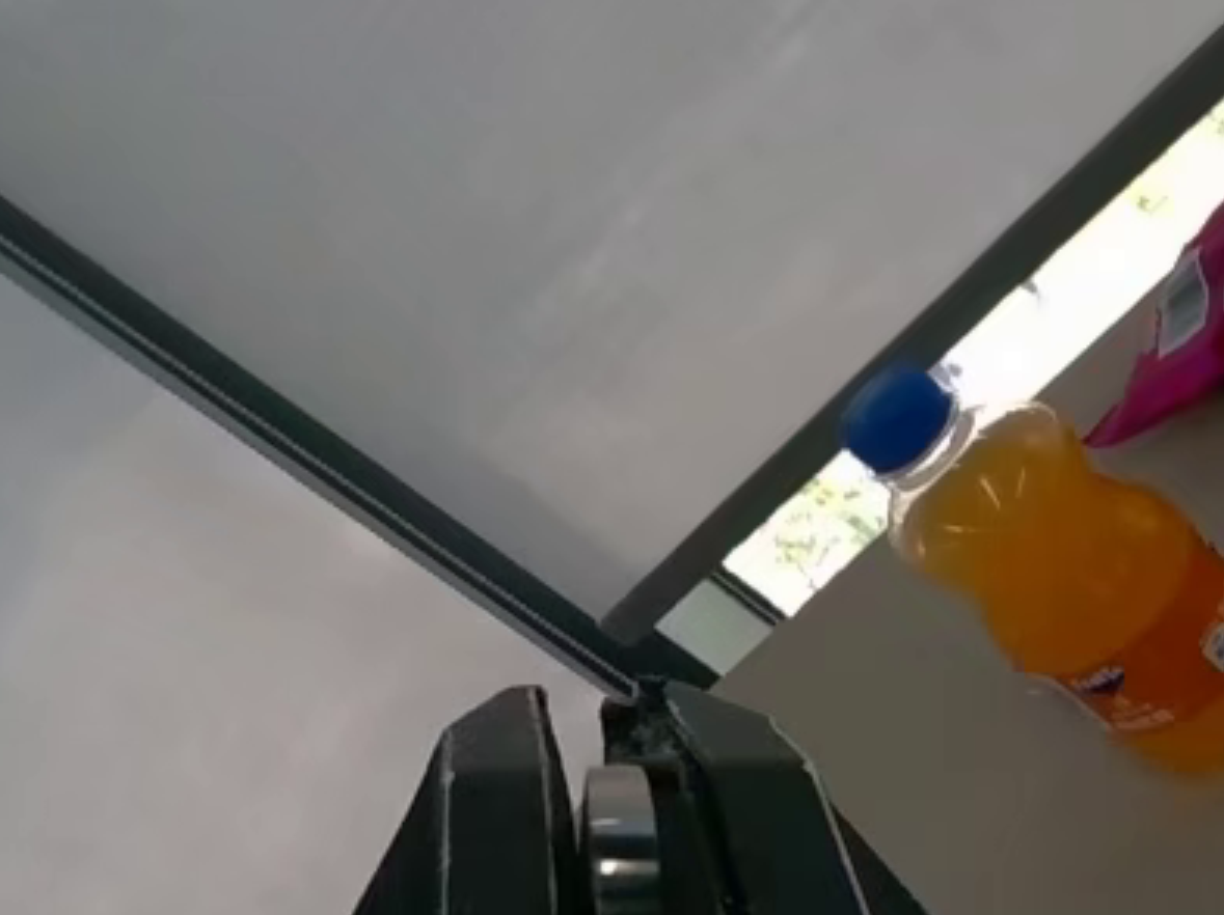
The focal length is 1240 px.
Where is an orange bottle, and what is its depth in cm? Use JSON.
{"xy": [1104, 592], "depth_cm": 34.1}
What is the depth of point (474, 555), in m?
0.829
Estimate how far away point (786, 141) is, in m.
0.676
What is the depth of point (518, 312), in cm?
75.0
